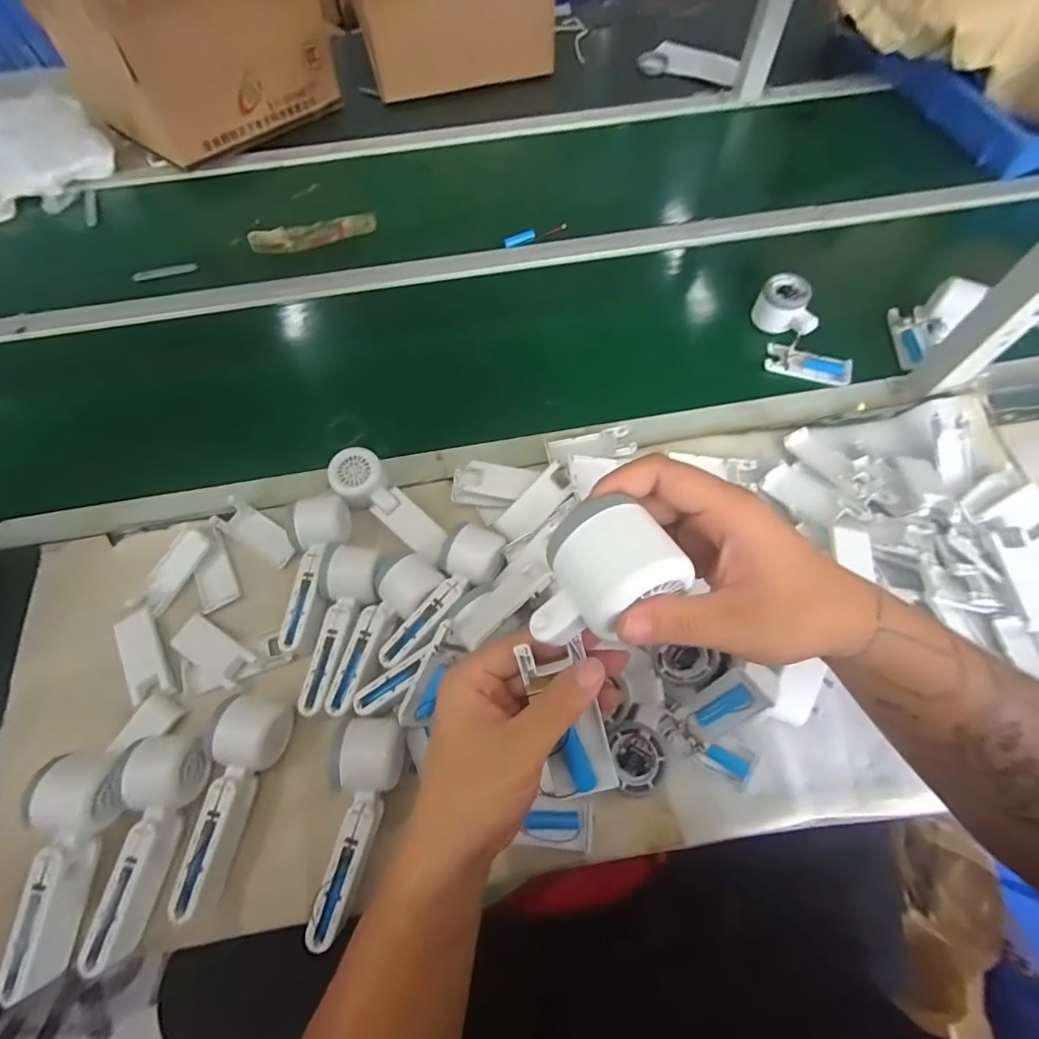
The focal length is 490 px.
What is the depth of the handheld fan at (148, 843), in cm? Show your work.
Edges: (178, 734), (98, 975)
Actual size ≈ 21.5 cm
Size in the image = sqrt((178 - 98)^2 + (975 - 734)^2) = 254 px
Depth = focal length * actual size / size in the image = 490 * 21.5 / 254 = 41.5 cm
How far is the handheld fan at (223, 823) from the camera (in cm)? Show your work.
Edges: (265, 698), (173, 925)
Actual size ≈ 21.5 cm
Size in the image = sqrt((265 - 173)^2 + (925 - 698)^2) = 245 px
Depth = focal length * actual size / size in the image = 490 * 21.5 / 245 = 43.0 cm
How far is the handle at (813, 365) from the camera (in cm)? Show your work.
Edges: (766, 355), (851, 376)
Actual size ≈ 11.5 cm
Size in the image = sqrt((851 - 766)^2 + (376 - 355)^2) = 88 px
Depth = focal length * actual size / size in the image = 490 * 11.5 / 88 = 64.0 cm
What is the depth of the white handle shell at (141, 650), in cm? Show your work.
Edges: (142, 606), (169, 694)
Actual size ≈ 9.5 cm
Size in the image = sqrt((169 - 142)^2 + (694 - 606)^2) = 92 px
Depth = focal length * actual size / size in the image = 490 * 9.5 / 92 = 50.6 cm
